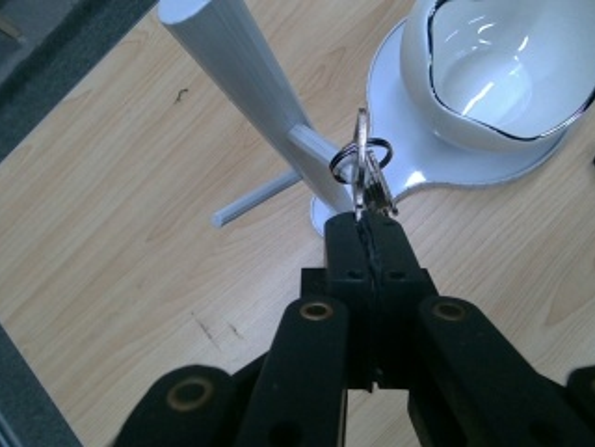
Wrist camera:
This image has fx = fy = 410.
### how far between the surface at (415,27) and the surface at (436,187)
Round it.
0.13 m

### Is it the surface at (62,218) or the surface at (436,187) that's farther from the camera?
the surface at (62,218)

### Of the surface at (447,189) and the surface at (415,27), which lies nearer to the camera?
the surface at (415,27)

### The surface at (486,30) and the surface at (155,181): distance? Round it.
0.31 m

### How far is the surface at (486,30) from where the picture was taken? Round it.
0.31 m

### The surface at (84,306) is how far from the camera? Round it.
0.38 m

